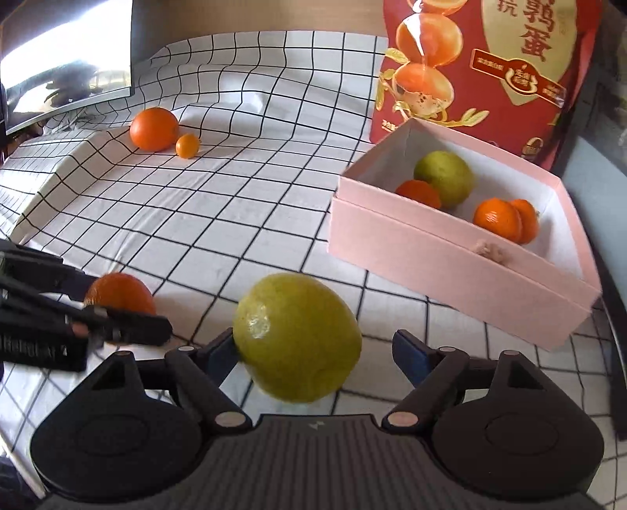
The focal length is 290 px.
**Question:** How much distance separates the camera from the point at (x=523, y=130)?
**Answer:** approximately 24 centimeters

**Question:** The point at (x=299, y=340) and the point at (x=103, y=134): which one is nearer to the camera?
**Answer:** the point at (x=299, y=340)

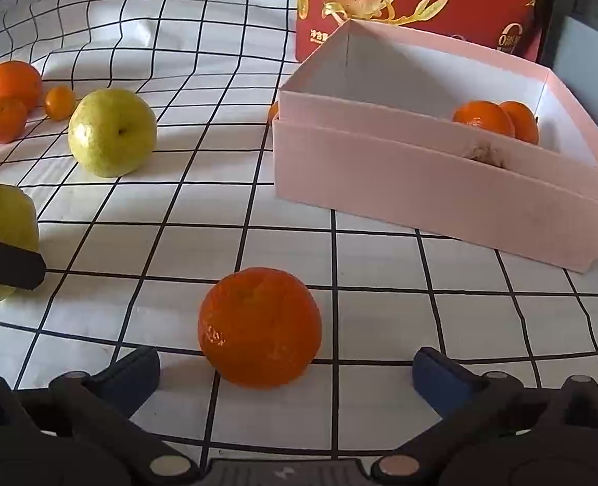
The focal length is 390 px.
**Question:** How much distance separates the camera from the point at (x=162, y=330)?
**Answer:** approximately 16 centimeters

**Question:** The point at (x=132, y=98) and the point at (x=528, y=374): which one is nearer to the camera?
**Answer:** the point at (x=528, y=374)

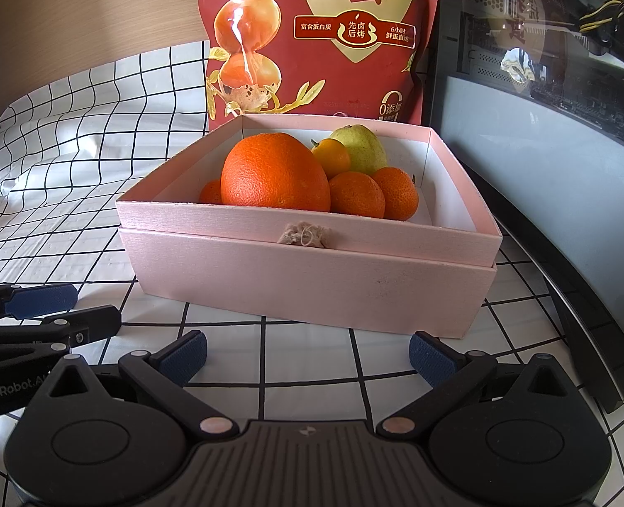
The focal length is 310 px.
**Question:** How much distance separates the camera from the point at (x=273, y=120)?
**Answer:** approximately 29 centimeters

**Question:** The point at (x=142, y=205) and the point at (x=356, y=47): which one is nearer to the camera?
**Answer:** the point at (x=142, y=205)

